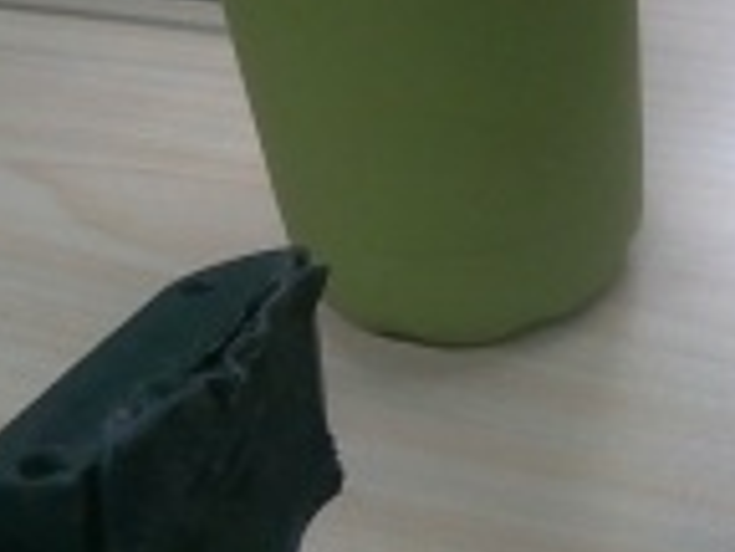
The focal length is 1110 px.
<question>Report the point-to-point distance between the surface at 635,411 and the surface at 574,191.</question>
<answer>4.0 centimeters</answer>
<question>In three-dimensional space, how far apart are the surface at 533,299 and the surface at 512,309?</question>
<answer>0.4 centimeters</answer>
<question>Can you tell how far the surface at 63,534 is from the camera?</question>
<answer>6.9 centimeters</answer>
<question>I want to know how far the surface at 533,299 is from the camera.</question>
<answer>20.5 centimeters</answer>
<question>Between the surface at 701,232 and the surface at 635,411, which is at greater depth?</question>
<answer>The surface at 701,232</answer>
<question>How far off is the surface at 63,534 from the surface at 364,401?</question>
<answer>13.8 centimeters</answer>
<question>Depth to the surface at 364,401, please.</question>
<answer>20.5 centimeters</answer>
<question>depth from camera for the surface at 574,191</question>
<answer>19.5 centimeters</answer>
